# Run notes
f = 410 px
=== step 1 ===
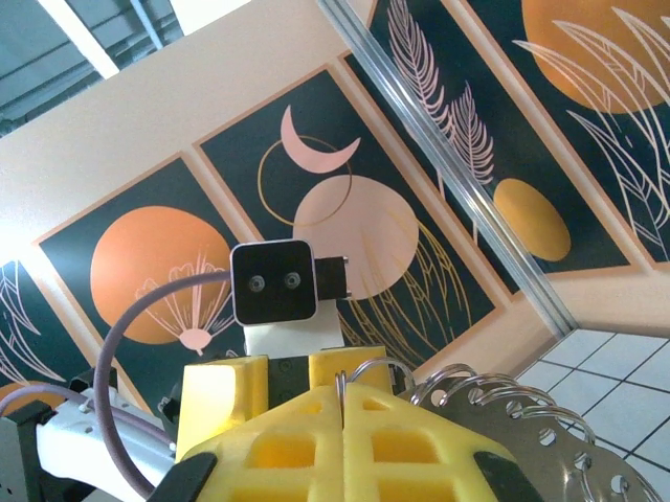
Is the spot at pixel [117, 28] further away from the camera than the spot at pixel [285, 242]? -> yep
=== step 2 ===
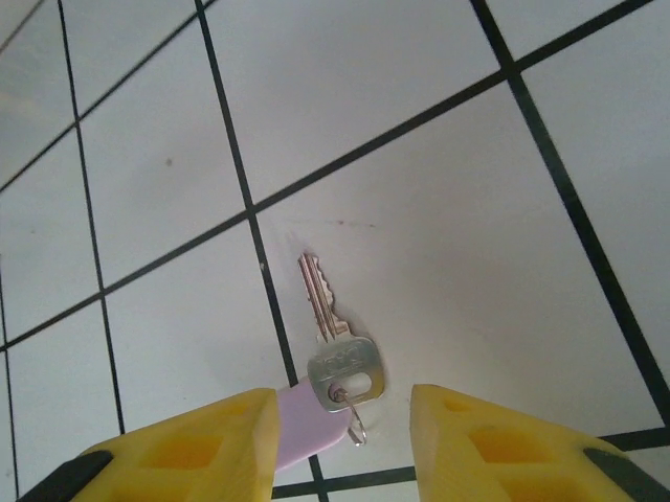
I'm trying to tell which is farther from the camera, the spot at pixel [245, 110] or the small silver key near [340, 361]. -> the spot at pixel [245, 110]
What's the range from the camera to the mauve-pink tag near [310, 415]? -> 13.3 centimeters
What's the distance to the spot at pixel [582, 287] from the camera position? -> 10.1 centimeters
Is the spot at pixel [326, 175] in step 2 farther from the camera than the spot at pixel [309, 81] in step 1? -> nope
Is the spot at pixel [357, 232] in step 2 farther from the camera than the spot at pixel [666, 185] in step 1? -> nope
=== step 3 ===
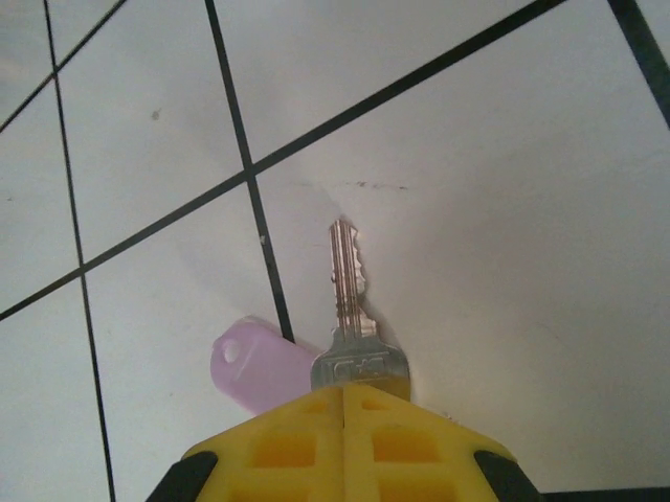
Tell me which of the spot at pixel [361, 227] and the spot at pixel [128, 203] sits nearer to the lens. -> the spot at pixel [361, 227]
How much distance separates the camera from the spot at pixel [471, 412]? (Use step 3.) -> 9.0 centimeters
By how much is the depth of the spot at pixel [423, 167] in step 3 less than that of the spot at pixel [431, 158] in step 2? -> 2.5 centimeters
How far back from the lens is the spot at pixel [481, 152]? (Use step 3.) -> 9.2 centimeters
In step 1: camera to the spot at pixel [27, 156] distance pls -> 76.9 centimeters
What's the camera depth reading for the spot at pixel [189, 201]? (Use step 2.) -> 17.6 centimeters
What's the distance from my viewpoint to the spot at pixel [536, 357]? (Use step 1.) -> 78.8 centimeters
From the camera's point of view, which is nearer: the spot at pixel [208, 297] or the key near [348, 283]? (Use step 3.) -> the key near [348, 283]
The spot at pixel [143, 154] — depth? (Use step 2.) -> 19.5 centimeters
